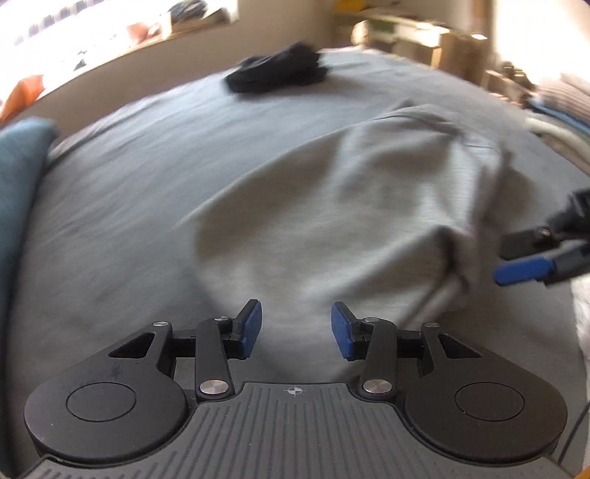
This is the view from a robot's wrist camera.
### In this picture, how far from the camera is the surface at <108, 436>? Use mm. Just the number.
36

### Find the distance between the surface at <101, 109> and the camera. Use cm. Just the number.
94.6

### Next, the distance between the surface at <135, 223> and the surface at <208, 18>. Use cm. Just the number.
147.0

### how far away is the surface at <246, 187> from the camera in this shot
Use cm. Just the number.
26.2

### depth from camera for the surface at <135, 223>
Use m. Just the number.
0.290

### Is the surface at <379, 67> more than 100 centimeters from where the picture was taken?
no

